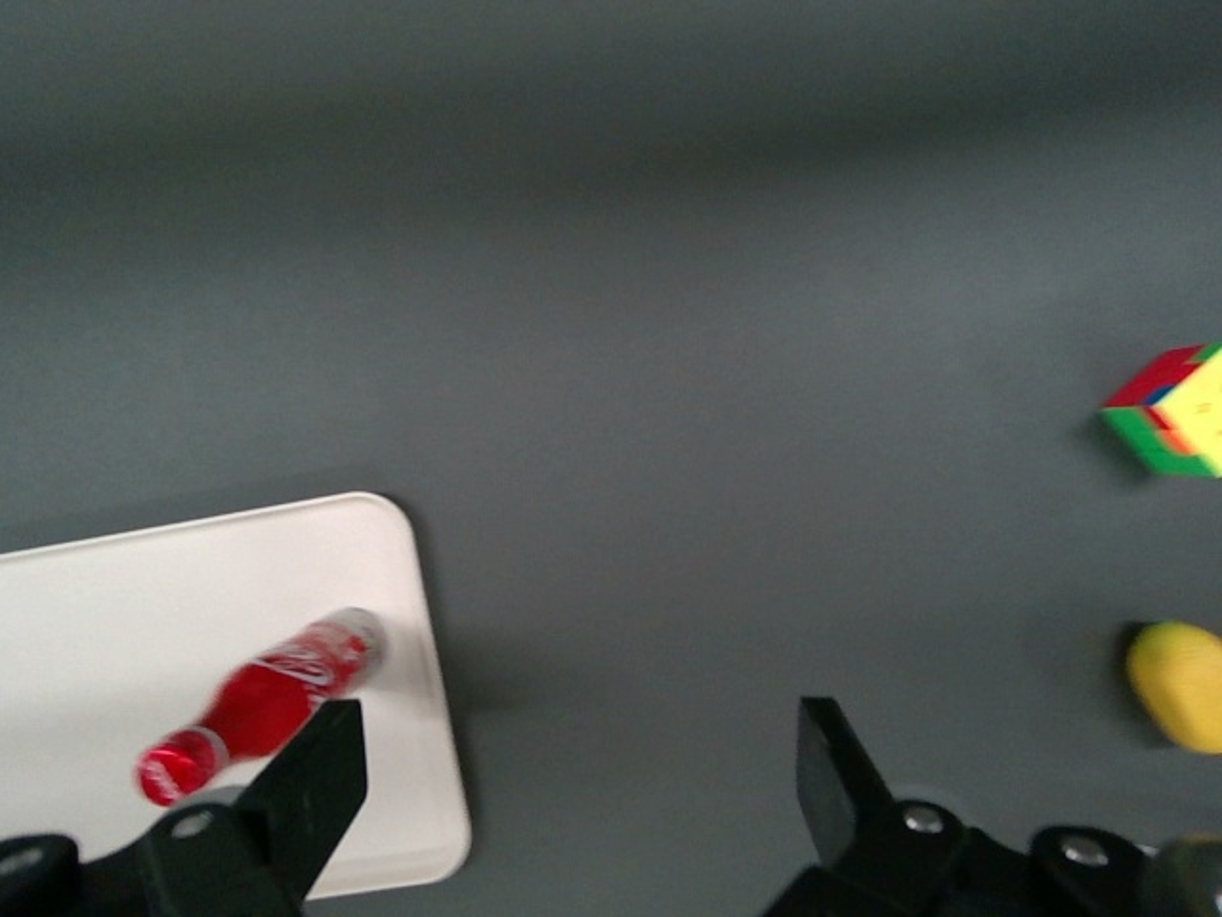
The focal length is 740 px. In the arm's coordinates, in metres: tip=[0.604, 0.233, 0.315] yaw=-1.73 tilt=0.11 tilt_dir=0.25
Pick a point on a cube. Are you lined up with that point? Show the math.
Cube: at (1169, 409)
Going straight down, the gripper lands at: (630, 524)
Error right in the picture ≈ 0.308 m
Error up in the picture ≈ 0.068 m
Picture right, in the arm's axes = (cos(yaw), sin(yaw)) = (cos(-1.73), sin(-1.73)) = (-0.159, -0.987)
Picture up, in the arm's axes = (-sin(yaw), cos(yaw)) = (0.987, -0.159)
Move = error right * picture right + error up * picture up = 0.308 * (-0.159, -0.987) + 0.068 * (0.987, -0.159) = (0.018, -0.315) m
Target = tip + move = (0.604, 0.233) + (0.018, -0.315) = (0.622, -0.082) m
Length of the move = sqrt(0.018^2 + (-0.315)^2) = 0.316 m
Lined up (within 0.02 m)? 0.316 >= 0.02, so no
